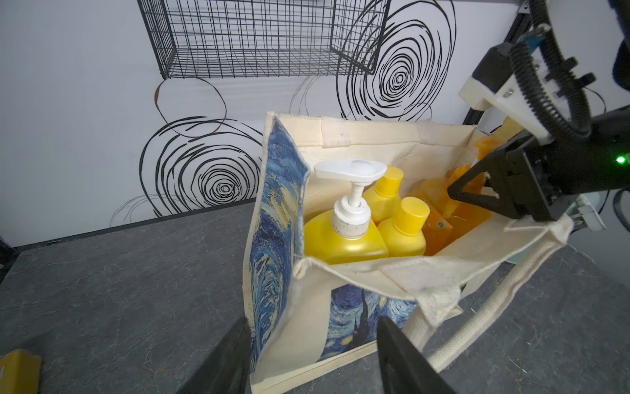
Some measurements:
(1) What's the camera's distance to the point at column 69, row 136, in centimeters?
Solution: 39.0cm.
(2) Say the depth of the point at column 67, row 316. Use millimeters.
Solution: 347mm.
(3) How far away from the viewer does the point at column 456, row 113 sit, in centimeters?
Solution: 67.8cm.
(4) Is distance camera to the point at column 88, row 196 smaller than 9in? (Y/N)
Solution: N.
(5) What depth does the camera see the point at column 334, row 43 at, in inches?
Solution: 17.4in.
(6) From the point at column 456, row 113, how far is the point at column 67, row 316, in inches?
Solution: 39.0in.
